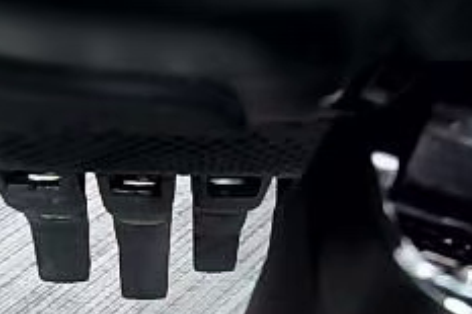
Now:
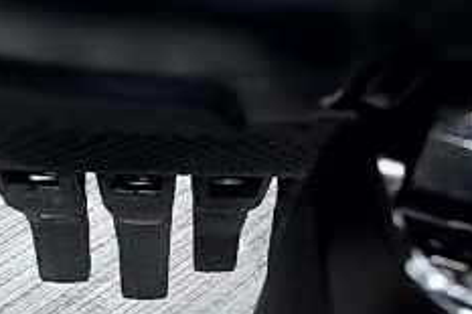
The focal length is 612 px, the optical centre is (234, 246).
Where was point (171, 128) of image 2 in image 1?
on the gripper
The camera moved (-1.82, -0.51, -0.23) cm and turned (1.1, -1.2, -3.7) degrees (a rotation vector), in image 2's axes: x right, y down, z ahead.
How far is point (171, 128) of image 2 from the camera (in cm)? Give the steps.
Match in image 1: it moves with the camera, so can't triangulate
Estimated depth ≈ 7.2 cm
